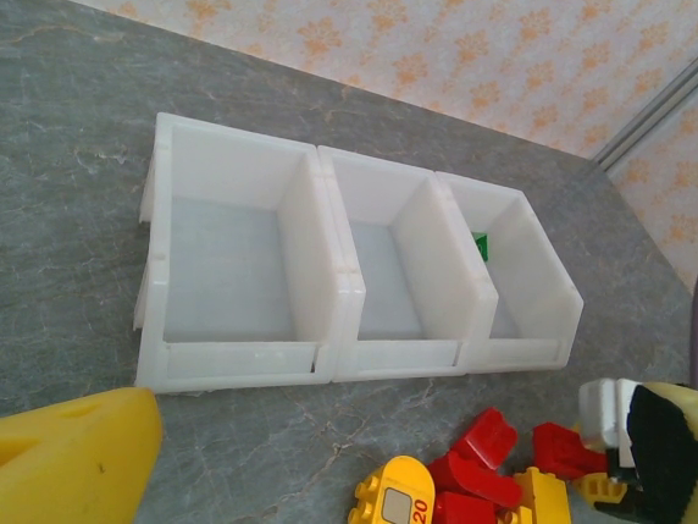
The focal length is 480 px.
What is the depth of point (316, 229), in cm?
34.9
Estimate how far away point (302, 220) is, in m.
0.374
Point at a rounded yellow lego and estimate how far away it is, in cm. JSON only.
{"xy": [397, 494], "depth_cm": 29.2}
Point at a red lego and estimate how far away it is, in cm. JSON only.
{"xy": [489, 439], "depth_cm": 36.8}
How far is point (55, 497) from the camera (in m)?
0.068
